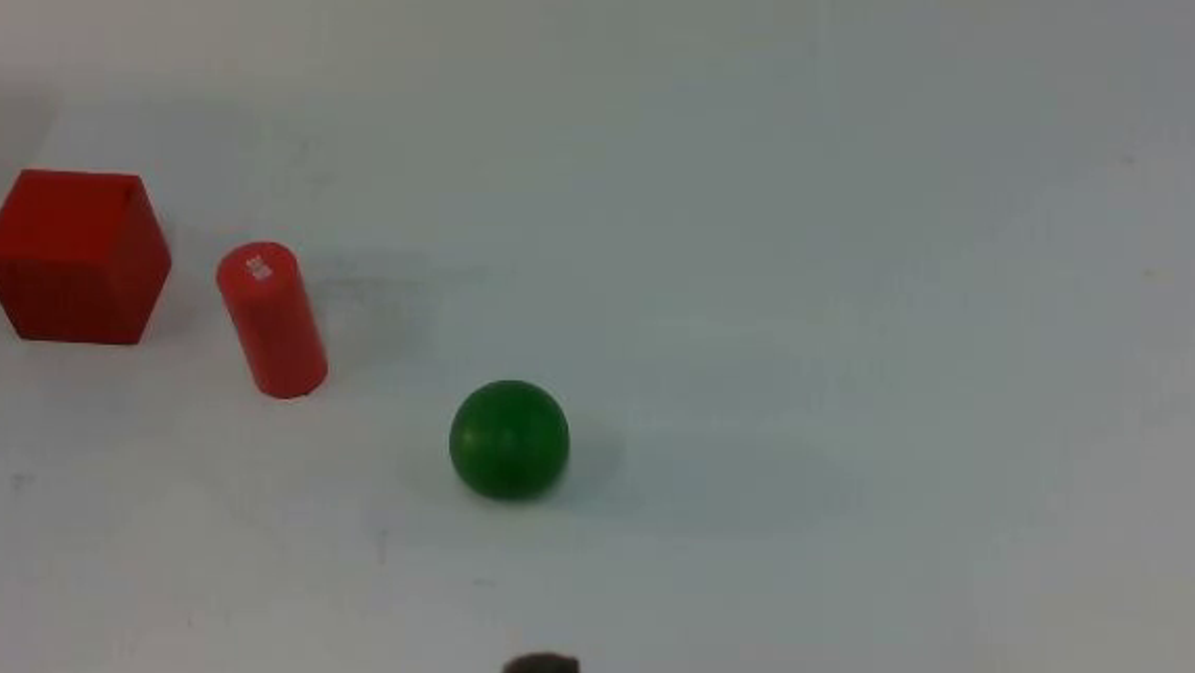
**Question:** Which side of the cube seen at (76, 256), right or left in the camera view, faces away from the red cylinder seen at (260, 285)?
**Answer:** Left

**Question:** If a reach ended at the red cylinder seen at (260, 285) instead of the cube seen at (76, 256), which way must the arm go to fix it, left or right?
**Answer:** Left

